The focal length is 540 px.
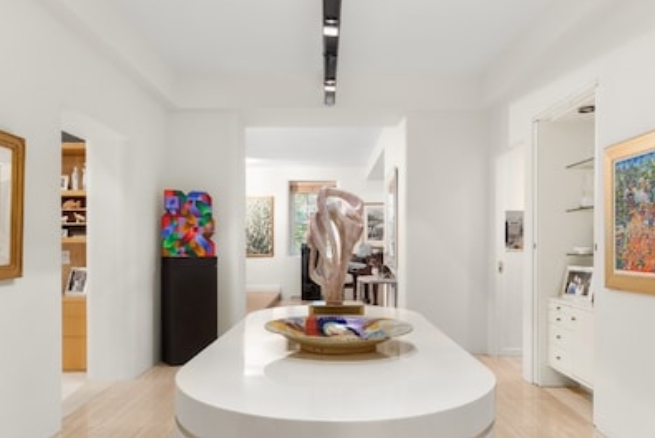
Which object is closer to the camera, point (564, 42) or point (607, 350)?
point (607, 350)

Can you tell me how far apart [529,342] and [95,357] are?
3.69 meters

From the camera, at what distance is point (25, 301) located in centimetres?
290

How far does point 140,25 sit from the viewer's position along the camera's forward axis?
14.0 ft

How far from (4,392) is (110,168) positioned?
2.35 m

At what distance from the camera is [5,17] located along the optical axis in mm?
2764

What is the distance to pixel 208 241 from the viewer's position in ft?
17.5

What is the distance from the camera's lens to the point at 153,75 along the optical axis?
4745mm

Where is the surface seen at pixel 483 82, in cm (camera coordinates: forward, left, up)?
(560, -158, 138)

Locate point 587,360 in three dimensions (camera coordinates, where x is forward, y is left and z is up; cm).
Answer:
(380, -184, -101)

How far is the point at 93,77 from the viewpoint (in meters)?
3.84

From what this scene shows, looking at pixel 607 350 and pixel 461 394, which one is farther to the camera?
pixel 607 350

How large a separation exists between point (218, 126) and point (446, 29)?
2490 millimetres

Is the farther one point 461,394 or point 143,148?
point 143,148

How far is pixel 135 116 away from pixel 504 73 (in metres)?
3.29

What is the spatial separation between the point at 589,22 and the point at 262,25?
7.60 ft

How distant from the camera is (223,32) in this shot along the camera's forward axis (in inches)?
174

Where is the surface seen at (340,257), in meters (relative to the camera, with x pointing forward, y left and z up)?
(1.93, -0.05, -0.14)

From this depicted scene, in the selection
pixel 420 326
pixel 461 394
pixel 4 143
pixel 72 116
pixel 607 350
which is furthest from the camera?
pixel 72 116

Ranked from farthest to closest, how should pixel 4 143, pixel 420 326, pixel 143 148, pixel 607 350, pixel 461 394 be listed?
pixel 143 148
pixel 607 350
pixel 4 143
pixel 420 326
pixel 461 394

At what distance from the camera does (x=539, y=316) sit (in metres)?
4.39

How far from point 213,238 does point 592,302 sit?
11.7 ft

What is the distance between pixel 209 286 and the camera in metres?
5.17
